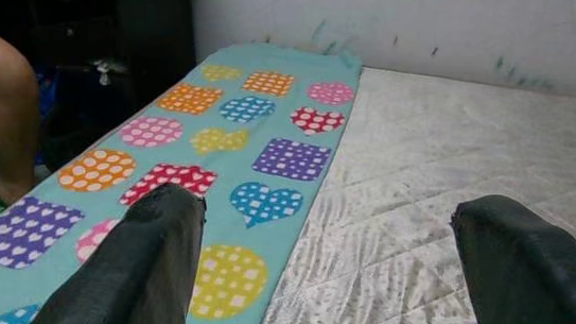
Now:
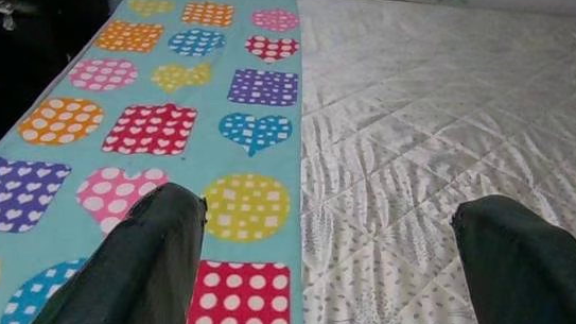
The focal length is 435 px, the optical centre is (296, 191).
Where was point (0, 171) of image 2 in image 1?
[28, 209]
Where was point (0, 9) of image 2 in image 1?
[98, 67]
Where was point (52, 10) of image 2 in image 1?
[139, 70]
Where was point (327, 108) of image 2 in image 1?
[348, 188]
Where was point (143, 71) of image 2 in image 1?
[187, 132]
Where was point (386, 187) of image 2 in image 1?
[377, 284]
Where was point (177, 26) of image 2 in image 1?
[236, 92]
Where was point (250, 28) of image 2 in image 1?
[304, 99]
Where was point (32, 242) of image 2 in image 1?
[19, 280]
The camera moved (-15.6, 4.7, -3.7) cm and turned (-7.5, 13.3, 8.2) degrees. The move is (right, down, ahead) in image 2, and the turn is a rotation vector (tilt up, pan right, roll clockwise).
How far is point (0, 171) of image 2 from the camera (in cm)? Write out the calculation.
In image 1: (28, 209)
Lens distortion: small
With the camera's turn undone = (28, 209) rotated by (7.5, -13.3, -8.2) degrees = (-134, 204)
Parallax in x = -134 - 0 = -134 px
Pixels from centre = -134 - 296 = -430 px
Depth = (focal length · move right - pixels from centre · move ahead) / parallax = (435 · (-15.6) - (-430) · (-3.7)) / (-134) = (-6786 - 1591) / (-134) = -8377 / (-134) = 62.5 cm
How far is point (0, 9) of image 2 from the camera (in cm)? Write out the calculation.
In image 1: (98, 67)
Lens distortion: small
With the camera's turn undone = (98, 67) rotated by (7.5, -13.3, -8.2) degrees = (-80, 21)
Parallax in x = -80 - 0 = -80 px
Pixels from centre = -80 - 296 = -376 px
Depth = (focal length · move right - pixels from centre · move ahead) / parallax = (435 · (-15.6) - (-376) · (-3.7)) / (-80) = (-6786 - 1391.2) / (-80) = -8177.2 / (-80) = 102.2 cm
